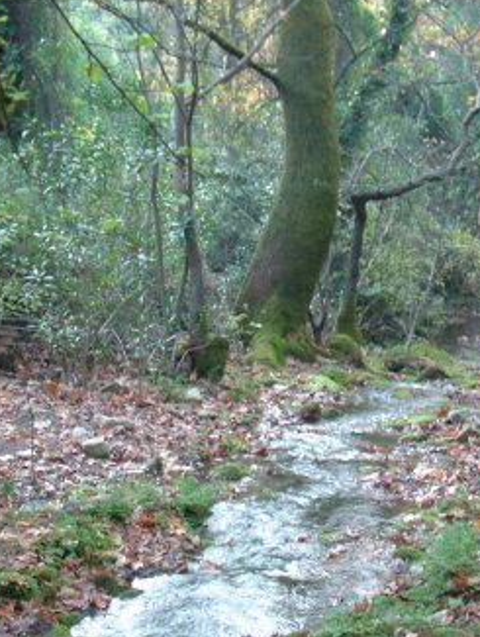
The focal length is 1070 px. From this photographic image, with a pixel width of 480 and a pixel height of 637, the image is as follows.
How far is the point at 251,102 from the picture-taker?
23653 millimetres

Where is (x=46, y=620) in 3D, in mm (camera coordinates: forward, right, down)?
(6173, -1140, 1772)

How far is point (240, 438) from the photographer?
1043 centimetres

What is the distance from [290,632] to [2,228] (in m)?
7.73

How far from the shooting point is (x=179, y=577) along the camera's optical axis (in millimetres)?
7031

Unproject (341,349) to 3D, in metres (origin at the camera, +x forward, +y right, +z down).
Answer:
(16.69, 1.58, 0.49)

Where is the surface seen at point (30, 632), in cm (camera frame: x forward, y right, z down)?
(600, -120, 179)

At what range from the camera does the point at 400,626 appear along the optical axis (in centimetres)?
534

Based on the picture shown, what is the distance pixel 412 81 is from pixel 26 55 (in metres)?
8.16

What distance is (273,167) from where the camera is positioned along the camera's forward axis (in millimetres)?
21325

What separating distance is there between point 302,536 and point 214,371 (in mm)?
5099

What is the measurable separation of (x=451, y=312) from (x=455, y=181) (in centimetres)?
308

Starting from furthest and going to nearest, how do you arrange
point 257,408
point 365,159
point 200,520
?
point 365,159
point 257,408
point 200,520

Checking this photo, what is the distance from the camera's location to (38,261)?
1307cm

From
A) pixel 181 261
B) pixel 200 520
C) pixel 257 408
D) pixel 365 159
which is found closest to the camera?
pixel 200 520

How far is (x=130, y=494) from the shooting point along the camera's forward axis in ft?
27.0

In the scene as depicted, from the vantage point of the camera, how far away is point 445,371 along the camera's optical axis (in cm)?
1692

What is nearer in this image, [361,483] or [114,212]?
[361,483]

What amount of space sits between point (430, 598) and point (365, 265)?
1567cm

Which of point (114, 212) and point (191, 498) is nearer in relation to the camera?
point (191, 498)

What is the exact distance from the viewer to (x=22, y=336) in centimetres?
1391

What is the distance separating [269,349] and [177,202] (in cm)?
235

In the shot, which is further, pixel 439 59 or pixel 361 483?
pixel 439 59
